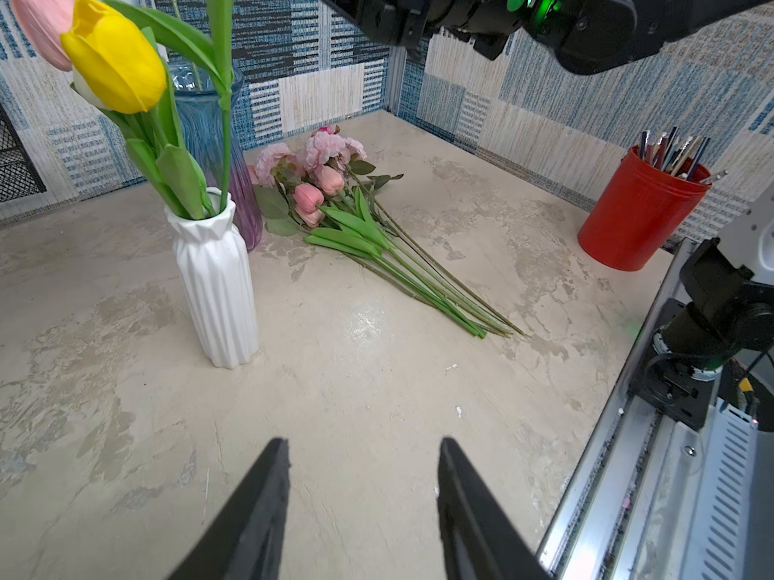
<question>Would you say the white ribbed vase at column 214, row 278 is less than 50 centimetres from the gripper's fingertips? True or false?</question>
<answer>true</answer>
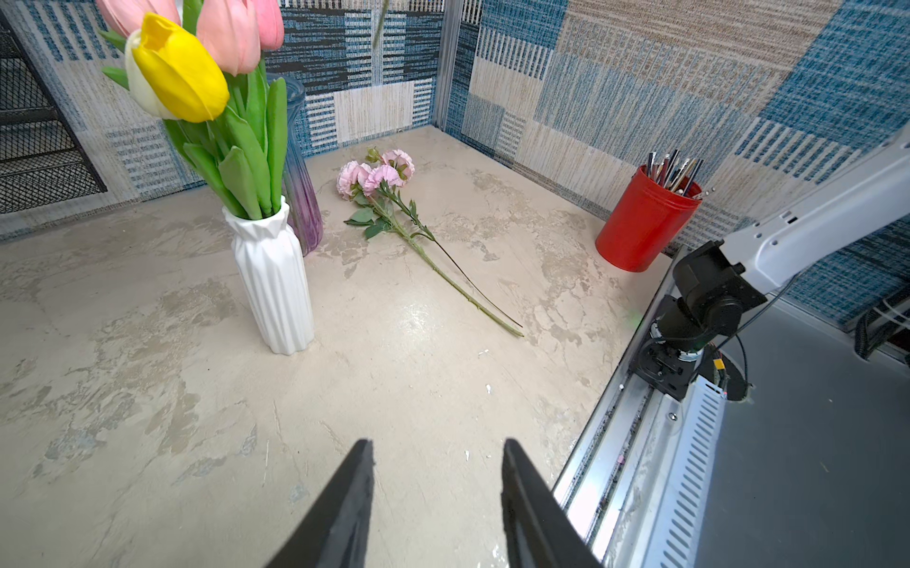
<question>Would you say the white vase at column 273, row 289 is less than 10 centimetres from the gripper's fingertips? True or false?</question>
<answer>false</answer>
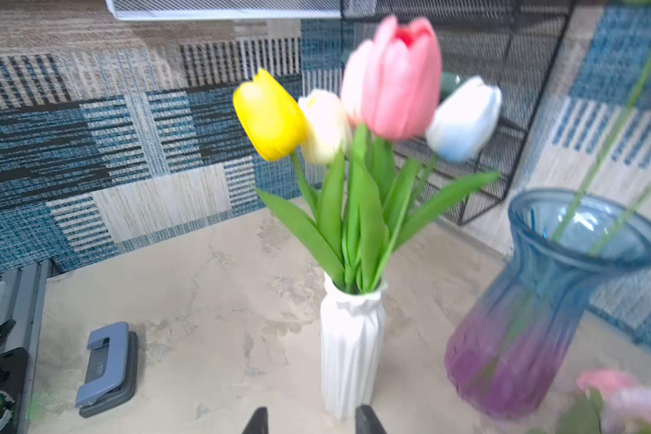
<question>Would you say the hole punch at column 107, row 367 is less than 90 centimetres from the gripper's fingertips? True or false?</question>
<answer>true</answer>
